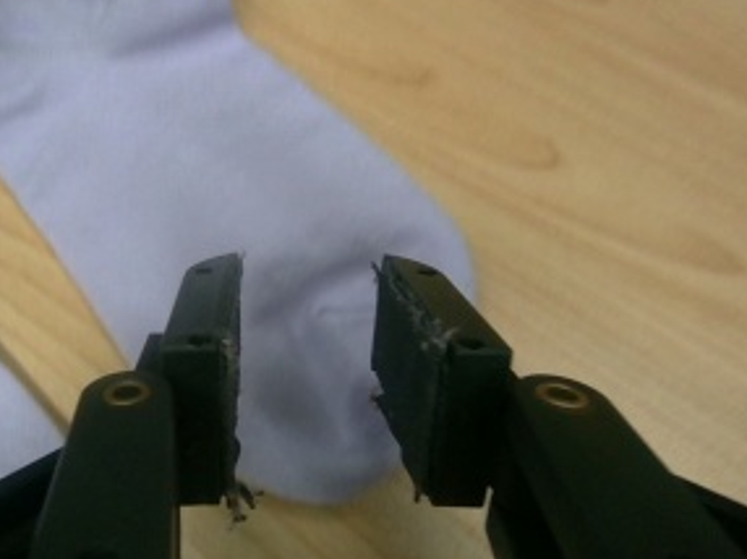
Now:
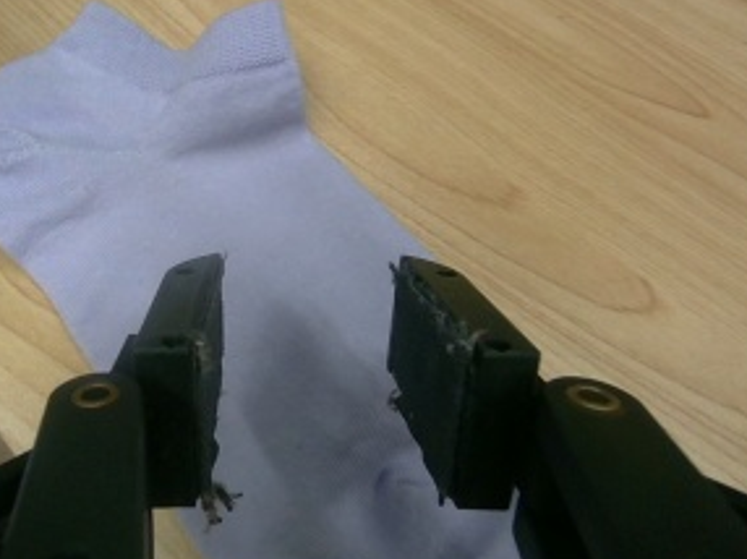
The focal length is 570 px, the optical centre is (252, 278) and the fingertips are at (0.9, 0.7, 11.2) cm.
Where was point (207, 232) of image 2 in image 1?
[156, 124]
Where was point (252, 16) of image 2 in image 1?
out of view
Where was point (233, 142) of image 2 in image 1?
[169, 41]
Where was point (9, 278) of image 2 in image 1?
out of view
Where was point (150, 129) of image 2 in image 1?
[90, 31]
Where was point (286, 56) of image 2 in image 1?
out of view
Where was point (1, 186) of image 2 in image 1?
out of view
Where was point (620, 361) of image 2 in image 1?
[527, 208]
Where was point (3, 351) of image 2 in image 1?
out of view
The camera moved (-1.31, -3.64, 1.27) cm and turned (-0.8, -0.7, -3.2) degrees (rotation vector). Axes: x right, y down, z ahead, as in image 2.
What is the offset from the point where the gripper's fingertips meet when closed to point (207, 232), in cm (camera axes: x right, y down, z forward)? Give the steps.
In image 1: (156, 124)
Lens distortion: small
Without the rotation = (156, 124) rotated by (0.8, 0.7, 3.2) degrees = (172, 111)
Shift in y = 111 - 232 = -121 px
Pixels from centre = 111 - 278 = -167 px
Depth = (focal length * move down - pixels from centre * move ahead) / shift = (570 * (-3.64) - (-167) * 1.27) / (-121) = (-2074.8 - (-212.09)) / (-121) = -1862.71 / (-121) = 15.4 cm
Right of the camera = (x - centre x) * depth / focal length = (207 - 252) * 15.4 / 570 = -1.2 cm
Down from the camera = (y - centre y) * depth / focal length = (232 - 278) * 15.4 / 570 = -1.2 cm
Offset = (right, down, depth) - fingertips = (-1.2, -1.2, 15.4) - (0.9, 0.7, 11.2) = (-2.1, -1.9, 4.2) cm
Is that point where the fingertips would close? no
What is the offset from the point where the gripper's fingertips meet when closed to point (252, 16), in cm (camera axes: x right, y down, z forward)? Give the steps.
In image 1: out of view, so can't triangulate
Estimated depth: about 14.3 cm
Right of the camera = (x - centre x) * depth / focal length = (252 - 252) * 14.3 / 570 = 0.0 cm
Down from the camera = (y - centre y) * depth / focal length = (16 - 278) * 14.3 / 570 = -6.6 cm
Offset = (right, down, depth) - fingertips = (0.0, -6.6, 14.3) - (0.9, 0.7, 11.2) = (-0.9, -7.3, 3.1) cm
Is that point where the fingertips would close? no
